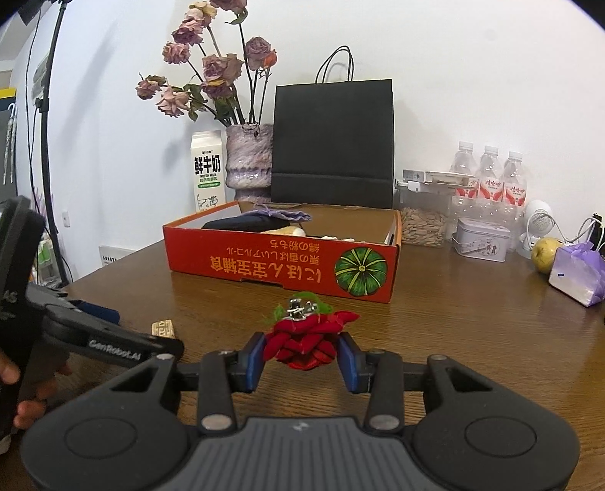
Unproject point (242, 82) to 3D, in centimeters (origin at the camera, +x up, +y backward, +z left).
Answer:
(42.1, -63.6, 15.2)

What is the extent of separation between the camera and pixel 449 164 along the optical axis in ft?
1.863

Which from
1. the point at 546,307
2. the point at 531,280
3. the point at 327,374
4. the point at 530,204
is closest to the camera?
the point at 327,374

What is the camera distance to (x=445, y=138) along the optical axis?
21.80 inches

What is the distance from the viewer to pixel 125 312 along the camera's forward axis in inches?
11.42

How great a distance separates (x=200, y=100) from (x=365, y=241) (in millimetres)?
511

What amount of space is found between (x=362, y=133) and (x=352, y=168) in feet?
0.241

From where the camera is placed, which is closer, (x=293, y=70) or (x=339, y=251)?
(x=339, y=251)

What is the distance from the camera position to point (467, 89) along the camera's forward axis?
1.629 feet

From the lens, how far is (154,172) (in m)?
0.867

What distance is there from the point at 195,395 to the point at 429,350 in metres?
0.204

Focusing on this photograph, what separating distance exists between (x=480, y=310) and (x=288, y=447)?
13.34 inches

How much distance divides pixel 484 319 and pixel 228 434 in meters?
0.325

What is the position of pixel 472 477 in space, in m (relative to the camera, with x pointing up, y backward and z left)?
(-0.040, -0.031, -0.031)

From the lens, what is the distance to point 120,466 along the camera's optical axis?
0.032 meters

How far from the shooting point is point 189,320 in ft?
0.927

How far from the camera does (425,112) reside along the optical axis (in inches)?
21.77

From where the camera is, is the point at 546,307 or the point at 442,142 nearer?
the point at 546,307

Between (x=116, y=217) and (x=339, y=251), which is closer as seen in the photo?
(x=339, y=251)

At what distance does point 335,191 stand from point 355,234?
100 mm

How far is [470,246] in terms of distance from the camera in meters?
0.470

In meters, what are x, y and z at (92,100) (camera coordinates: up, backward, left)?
(0.676, -0.891, 0.926)

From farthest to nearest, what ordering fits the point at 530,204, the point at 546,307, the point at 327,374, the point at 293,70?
the point at 293,70
the point at 530,204
the point at 546,307
the point at 327,374
